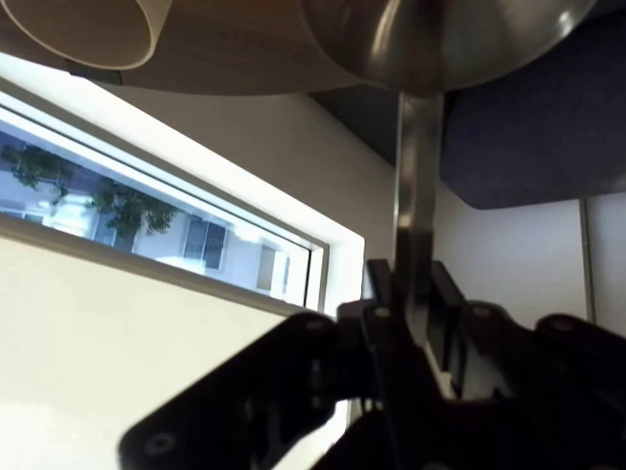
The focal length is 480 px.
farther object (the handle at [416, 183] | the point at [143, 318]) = The point at [143, 318]
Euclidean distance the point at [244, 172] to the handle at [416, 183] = 40in
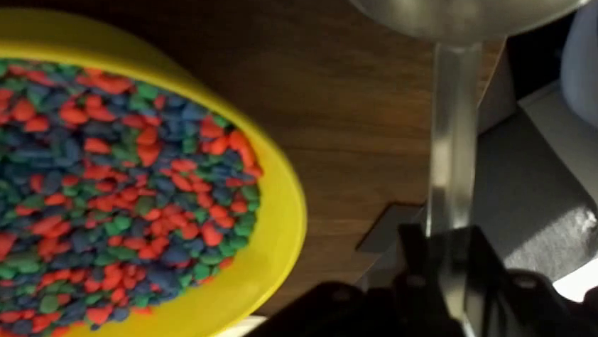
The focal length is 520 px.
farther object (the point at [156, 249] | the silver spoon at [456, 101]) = The point at [156, 249]
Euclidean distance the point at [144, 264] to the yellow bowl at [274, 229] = 3in
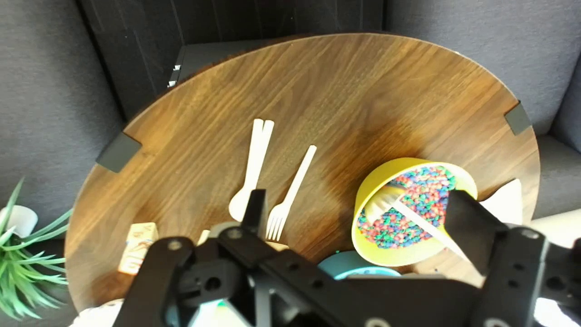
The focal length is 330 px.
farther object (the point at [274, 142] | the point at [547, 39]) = The point at [547, 39]
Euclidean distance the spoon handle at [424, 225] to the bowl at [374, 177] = 4in
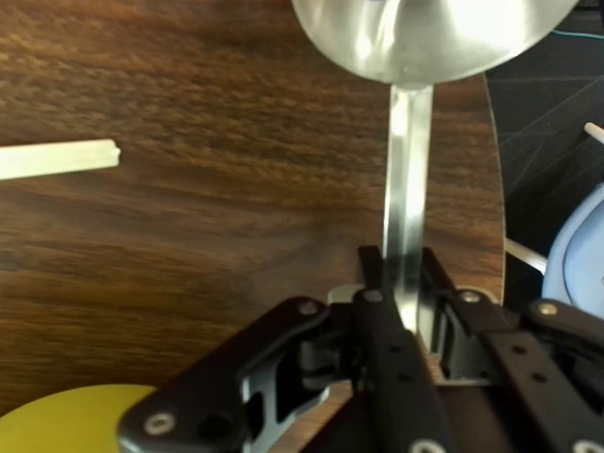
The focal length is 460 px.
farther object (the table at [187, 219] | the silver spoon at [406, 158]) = The table
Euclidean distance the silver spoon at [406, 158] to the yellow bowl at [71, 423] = 6in
